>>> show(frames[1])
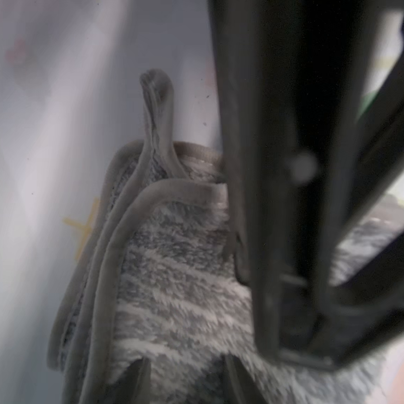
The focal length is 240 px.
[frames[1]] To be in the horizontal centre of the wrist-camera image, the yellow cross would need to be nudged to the right.
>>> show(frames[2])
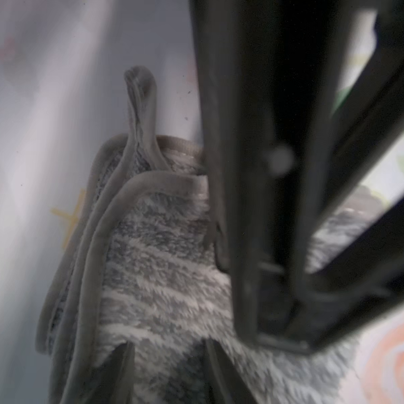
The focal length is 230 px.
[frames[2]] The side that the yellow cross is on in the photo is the left.
